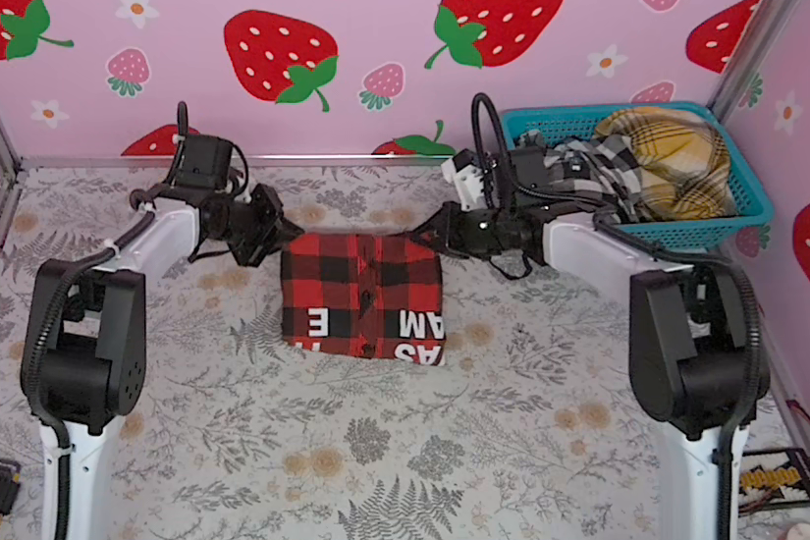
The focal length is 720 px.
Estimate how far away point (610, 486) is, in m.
0.884
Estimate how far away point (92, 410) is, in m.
0.609
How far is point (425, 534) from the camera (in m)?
0.850
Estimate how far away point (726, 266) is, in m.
0.611
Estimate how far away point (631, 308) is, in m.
0.614
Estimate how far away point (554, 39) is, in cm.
109.2
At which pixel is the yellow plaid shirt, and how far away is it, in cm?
(685, 163), 108.6 cm
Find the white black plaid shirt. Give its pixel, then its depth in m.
(602, 169), 1.100 m
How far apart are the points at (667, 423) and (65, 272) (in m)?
0.534
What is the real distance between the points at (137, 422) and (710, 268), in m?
0.689
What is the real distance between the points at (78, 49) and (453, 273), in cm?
66.9
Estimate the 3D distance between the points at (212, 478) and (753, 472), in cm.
66.2
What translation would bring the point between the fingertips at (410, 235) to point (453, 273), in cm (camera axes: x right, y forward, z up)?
7.1, 5.4, -5.8
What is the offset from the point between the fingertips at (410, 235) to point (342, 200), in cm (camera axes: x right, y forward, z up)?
-9.3, 14.7, 5.6
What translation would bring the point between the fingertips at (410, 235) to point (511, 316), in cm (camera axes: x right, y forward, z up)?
14.6, 0.6, -11.8
